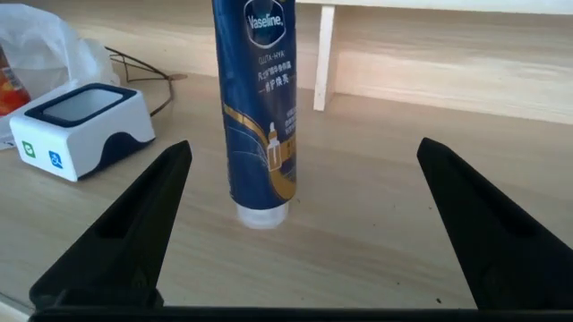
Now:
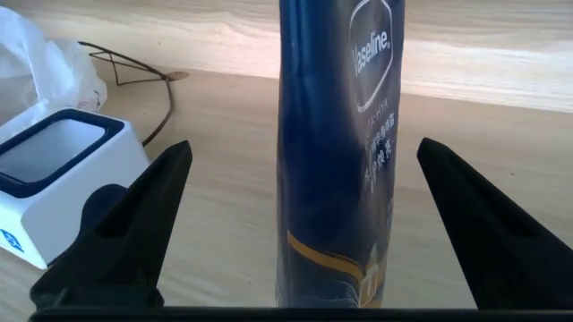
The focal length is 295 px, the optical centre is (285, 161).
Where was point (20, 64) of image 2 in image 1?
[53, 58]
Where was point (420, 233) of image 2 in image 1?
[341, 175]
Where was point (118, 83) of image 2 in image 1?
[128, 80]
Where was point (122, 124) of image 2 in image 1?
[135, 92]
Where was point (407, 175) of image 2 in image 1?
[342, 143]
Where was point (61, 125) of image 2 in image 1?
[90, 92]
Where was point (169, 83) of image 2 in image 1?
[171, 82]
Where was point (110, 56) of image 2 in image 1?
[123, 59]
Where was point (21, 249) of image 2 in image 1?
[61, 166]
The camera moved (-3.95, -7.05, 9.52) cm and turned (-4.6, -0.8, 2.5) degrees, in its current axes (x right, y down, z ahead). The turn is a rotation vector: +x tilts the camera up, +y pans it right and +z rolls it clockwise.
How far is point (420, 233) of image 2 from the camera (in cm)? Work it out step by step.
In image 1: (341, 175)
Lens distortion: small
Corrected for the turn = (341, 175) rotated by (4.6, 0.8, -2.5) degrees = (345, 149)
Disparity in y = 149 - 233 = -84 px
Pixels from centre = 149 - 161 = -12 px
Depth = (focal length * move down - pixels from centre * move ahead) / disparity = (295 * (-7.05) - (-12) * 9.52) / (-84) = (-2079.75 - (-114.24)) / (-84) = -1965.51 / (-84) = 23.4 cm
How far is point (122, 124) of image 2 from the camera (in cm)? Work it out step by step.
In image 1: (135, 92)
Lens distortion: small
Corrected for the turn = (135, 92) rotated by (4.6, 0.8, -2.5) degrees = (134, 74)
Disparity in y = 74 - 124 = -50 px
Pixels from centre = 74 - 161 = -87 px
Depth = (focal length * move down - pixels from centre * move ahead) / disparity = (295 * (-7.05) - (-87) * 9.52) / (-50) = (-2079.75 - (-828.24)) / (-50) = -1251.51 / (-50) = 25.0 cm
